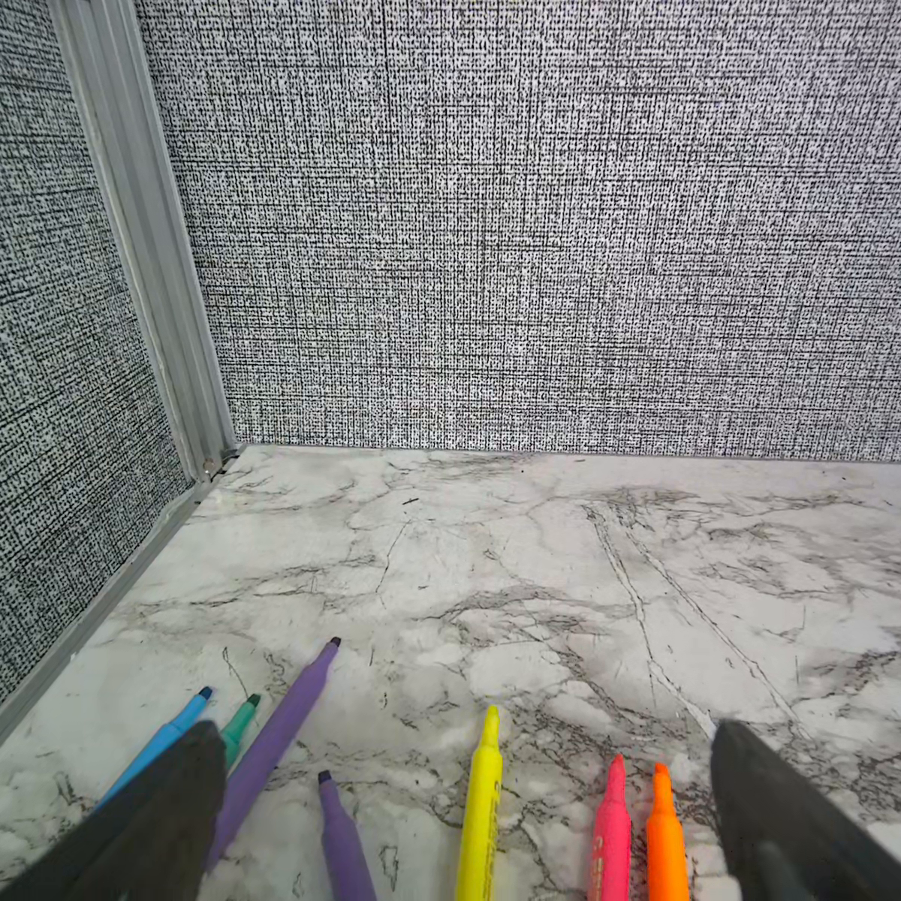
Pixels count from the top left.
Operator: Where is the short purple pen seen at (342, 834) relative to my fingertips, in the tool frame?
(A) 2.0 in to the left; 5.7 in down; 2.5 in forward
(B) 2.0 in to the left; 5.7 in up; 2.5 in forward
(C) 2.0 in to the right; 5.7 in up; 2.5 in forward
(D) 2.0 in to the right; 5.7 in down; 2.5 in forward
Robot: (A) 2.0 in to the left; 5.7 in down; 2.5 in forward
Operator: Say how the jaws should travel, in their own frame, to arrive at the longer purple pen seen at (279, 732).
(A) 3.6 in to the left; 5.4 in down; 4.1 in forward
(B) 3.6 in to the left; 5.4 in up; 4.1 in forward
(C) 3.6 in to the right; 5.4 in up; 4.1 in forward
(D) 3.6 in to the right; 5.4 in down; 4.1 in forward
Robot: (A) 3.6 in to the left; 5.4 in down; 4.1 in forward
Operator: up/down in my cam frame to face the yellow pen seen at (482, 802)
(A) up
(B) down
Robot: (B) down
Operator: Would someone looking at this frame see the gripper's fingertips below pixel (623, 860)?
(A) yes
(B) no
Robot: (B) no
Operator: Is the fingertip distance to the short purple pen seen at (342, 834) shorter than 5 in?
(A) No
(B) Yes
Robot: (A) No
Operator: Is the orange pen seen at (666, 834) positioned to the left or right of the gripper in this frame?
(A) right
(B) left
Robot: (A) right
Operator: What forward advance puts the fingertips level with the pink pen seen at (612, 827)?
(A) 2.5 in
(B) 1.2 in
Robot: (A) 2.5 in
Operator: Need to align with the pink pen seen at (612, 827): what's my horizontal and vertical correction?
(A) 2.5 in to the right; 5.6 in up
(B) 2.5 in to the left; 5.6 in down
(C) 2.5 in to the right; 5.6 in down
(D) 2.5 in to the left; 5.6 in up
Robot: (C) 2.5 in to the right; 5.6 in down
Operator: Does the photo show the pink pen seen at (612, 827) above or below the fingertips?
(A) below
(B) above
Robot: (A) below
